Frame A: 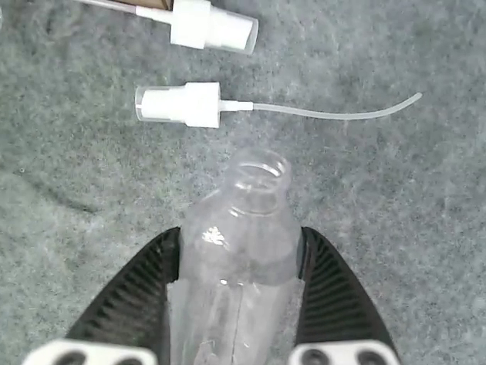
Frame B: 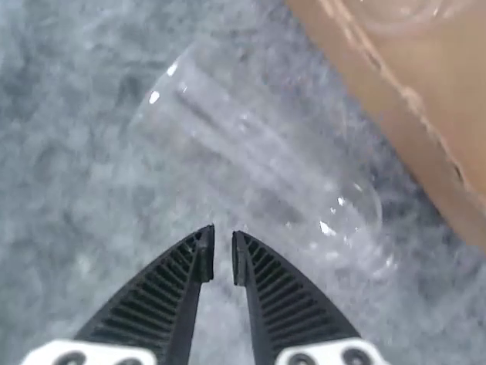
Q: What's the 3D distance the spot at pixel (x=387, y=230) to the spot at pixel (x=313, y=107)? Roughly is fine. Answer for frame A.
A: 0.09 m
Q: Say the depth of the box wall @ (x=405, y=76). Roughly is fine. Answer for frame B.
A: 0.16 m
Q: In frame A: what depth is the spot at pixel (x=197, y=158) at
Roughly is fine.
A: 0.20 m
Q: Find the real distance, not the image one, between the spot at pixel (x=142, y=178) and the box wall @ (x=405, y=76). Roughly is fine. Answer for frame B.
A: 0.13 m
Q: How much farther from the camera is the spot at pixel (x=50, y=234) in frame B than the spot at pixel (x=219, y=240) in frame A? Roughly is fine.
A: 0.03 m
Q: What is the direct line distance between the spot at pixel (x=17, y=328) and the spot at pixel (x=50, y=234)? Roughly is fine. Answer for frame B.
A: 0.06 m
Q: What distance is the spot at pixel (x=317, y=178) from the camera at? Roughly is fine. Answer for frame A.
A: 0.21 m
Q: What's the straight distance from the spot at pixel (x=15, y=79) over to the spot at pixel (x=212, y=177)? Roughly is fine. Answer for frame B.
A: 0.09 m
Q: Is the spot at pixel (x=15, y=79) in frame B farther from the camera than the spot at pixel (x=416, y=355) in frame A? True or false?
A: False
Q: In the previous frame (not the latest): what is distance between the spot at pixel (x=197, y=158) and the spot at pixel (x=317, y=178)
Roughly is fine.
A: 0.07 m
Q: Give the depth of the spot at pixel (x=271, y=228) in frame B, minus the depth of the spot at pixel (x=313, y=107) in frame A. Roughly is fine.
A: -0.04 m
